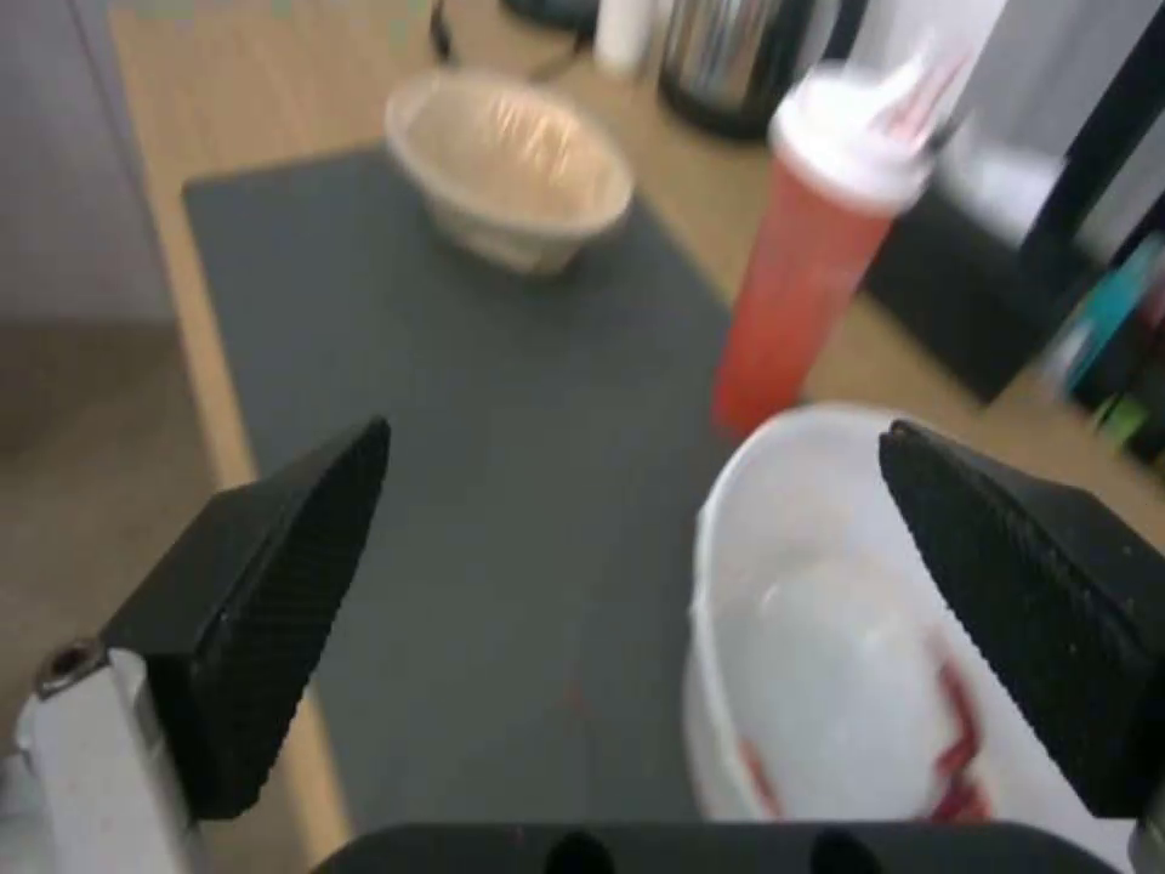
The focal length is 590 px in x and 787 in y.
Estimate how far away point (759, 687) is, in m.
0.35
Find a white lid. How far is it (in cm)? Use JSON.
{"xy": [831, 125], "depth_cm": 32.3}
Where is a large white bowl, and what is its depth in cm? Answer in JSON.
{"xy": [523, 180], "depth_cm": 53.6}
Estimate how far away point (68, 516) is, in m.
1.19
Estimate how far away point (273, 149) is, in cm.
54.9
